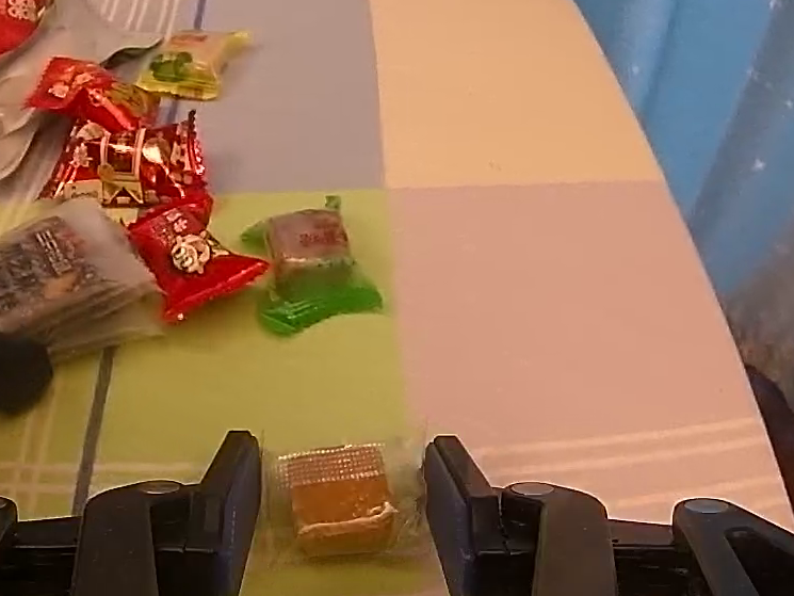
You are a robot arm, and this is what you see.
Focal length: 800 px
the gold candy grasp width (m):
0.02
